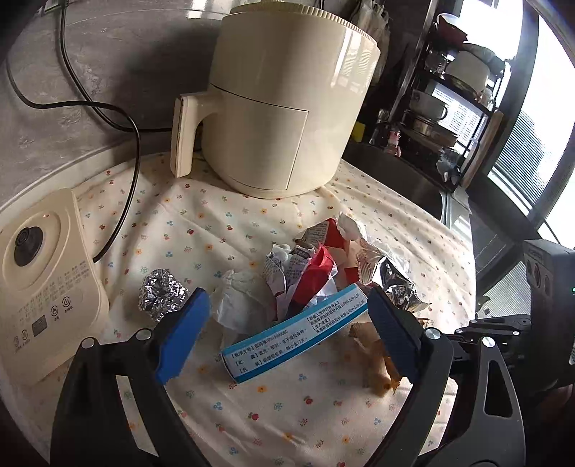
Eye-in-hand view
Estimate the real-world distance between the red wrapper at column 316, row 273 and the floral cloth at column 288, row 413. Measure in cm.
11.8 centimeters
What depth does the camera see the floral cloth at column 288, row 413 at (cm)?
12.8 centimeters
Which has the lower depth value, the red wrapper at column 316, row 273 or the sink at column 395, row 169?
the red wrapper
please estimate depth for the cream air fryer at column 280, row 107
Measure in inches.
8.1 inches
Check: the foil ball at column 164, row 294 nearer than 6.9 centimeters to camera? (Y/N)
N
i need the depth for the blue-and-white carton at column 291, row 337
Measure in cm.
11.9 centimeters
